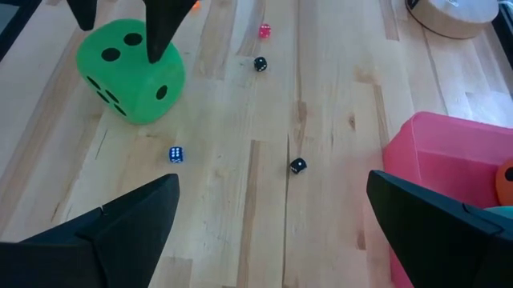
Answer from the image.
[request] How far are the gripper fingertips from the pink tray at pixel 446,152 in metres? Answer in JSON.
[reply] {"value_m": 0.314}
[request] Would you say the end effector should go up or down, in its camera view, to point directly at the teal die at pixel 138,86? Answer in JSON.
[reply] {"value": "up"}
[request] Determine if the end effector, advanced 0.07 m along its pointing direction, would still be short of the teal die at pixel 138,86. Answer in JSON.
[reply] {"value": true}
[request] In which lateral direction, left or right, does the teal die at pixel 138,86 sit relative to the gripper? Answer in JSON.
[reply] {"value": "left"}
